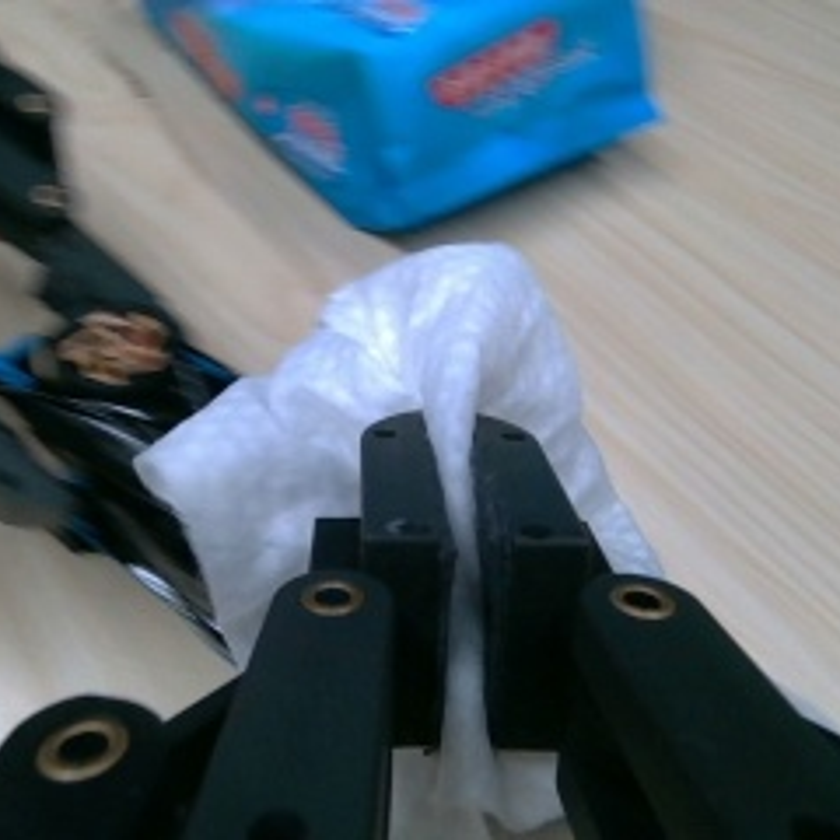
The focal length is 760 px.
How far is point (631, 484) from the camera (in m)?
0.202
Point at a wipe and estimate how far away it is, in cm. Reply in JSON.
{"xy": [421, 99], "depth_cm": 22.3}
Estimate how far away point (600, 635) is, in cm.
6.3
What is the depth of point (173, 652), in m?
0.172
